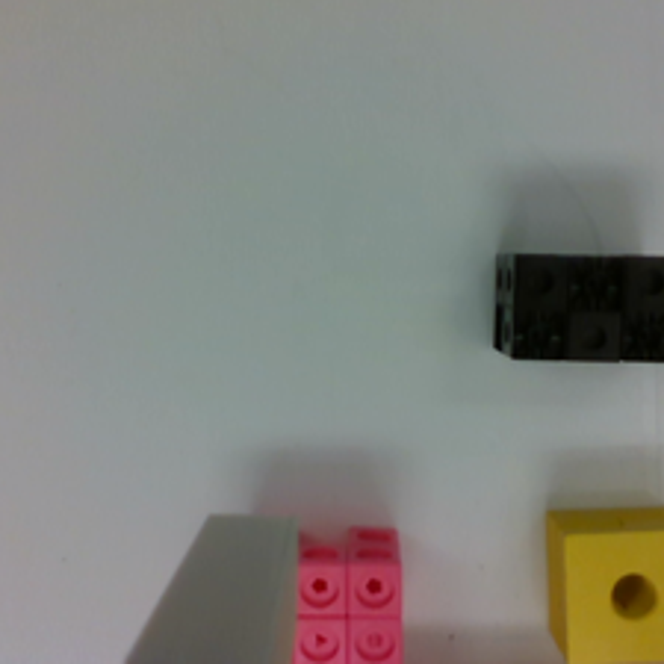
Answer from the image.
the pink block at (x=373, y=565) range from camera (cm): 32.4
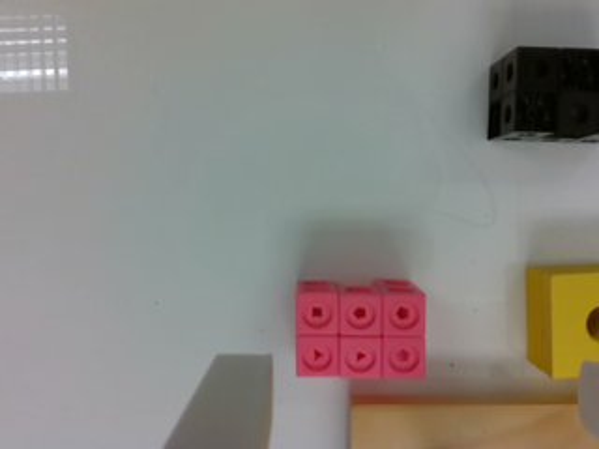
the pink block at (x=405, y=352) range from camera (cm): 26.4
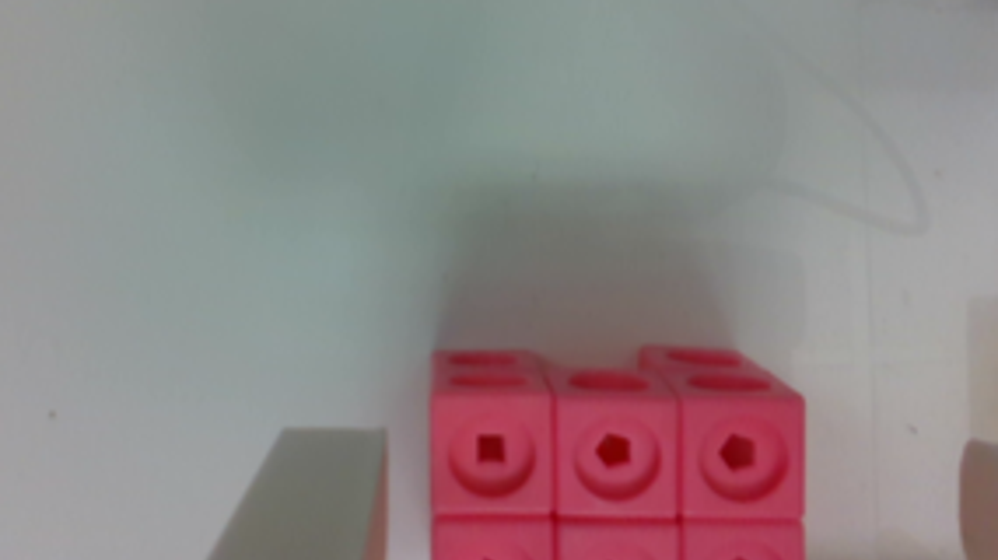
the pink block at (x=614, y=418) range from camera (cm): 17.1
